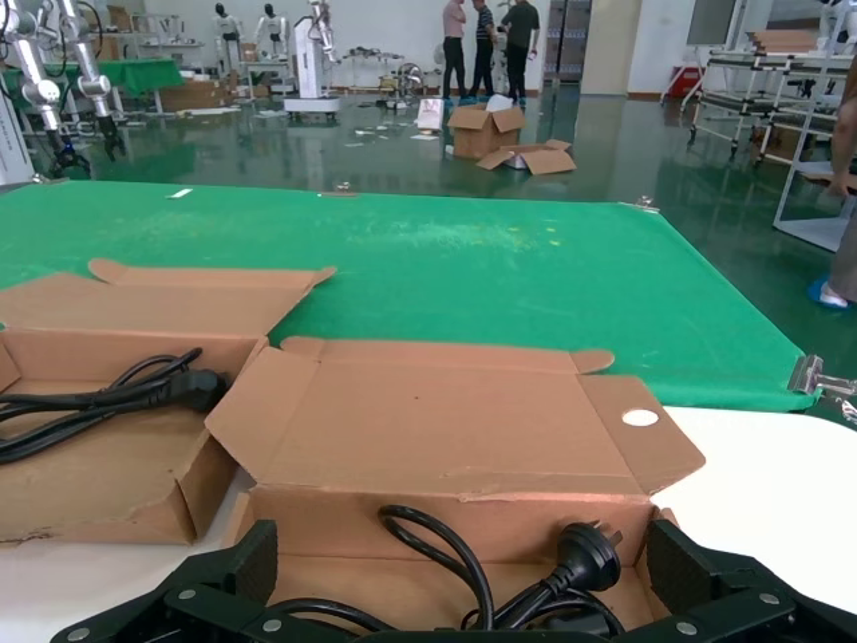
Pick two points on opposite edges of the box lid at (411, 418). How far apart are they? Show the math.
Actual size ≈ 31.2 cm
Edges: (216, 409), (680, 431)
Size in the image = √((680 − 216)² + (431 − 409)²) = 465 px
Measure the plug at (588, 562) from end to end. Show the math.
Actual size ≈ 3.4 cm
Edges: (587, 589), (590, 524)
Size in the image = √((590 − 587)² + (589 − 524)²) = 65 px
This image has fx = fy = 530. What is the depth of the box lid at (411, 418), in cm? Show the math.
Distance = focal length × actual size / size in the image = 530 × 31.2 / 465 = 35.6 cm
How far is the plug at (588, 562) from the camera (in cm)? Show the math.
Distance = focal length × actual size / size in the image = 530 × 3.4 / 65 = 27.7 cm
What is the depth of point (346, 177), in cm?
362.9
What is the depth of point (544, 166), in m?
3.586
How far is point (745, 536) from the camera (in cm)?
33.9
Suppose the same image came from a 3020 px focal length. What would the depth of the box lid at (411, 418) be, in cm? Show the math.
Distance = focal length × actual size / size in the image = 3020 × 31.2 / 465 = 202.6 cm
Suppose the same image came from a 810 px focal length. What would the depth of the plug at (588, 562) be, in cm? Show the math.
Distance = focal length × actual size / size in the image = 810 × 3.4 / 65 = 42.4 cm
